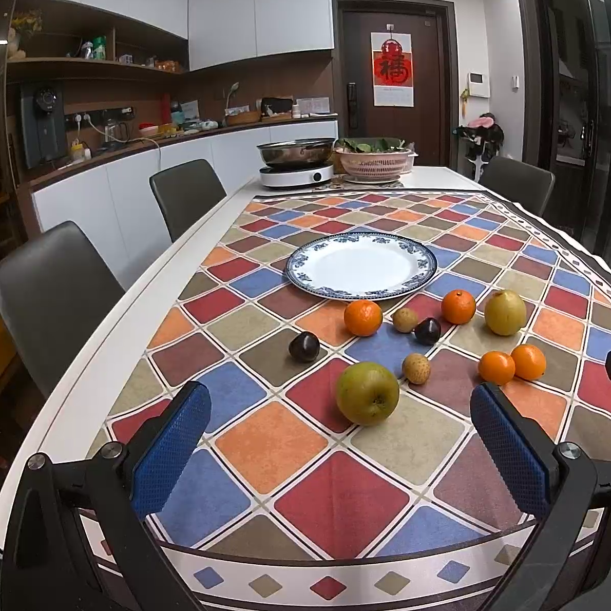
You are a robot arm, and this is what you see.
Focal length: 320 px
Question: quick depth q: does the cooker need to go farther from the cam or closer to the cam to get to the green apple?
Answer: closer

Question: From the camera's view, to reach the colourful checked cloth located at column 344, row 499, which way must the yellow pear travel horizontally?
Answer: left

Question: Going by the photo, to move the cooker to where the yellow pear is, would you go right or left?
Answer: right

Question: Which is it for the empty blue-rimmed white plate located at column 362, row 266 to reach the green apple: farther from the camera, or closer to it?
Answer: closer

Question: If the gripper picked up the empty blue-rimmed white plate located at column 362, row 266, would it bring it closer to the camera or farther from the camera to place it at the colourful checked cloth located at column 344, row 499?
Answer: closer

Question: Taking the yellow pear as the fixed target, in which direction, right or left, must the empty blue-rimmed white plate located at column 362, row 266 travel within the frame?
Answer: right

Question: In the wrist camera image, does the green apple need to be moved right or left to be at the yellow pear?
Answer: right

